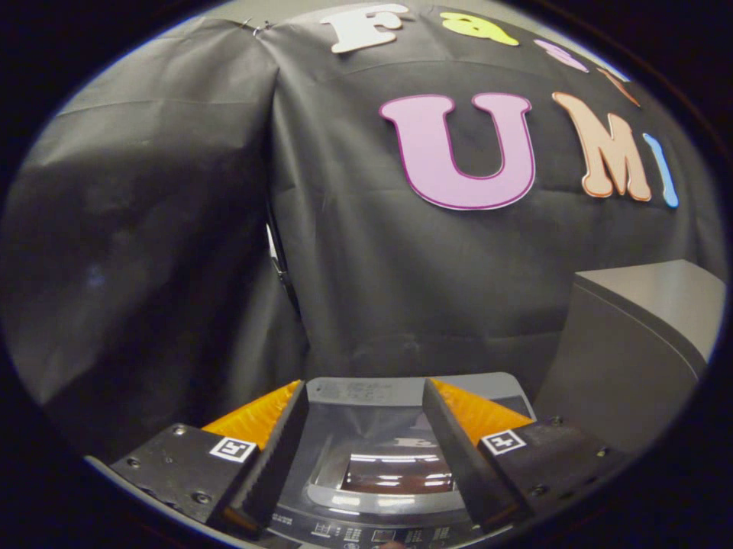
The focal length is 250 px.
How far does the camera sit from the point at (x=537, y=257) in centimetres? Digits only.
30.6
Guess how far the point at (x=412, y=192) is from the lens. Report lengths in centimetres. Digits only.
32.4
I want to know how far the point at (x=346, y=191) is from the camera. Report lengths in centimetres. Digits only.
33.3
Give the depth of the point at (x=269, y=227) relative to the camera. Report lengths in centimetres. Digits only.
38.2
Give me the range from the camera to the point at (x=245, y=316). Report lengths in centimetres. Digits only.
35.0
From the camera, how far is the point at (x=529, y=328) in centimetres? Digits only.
33.4
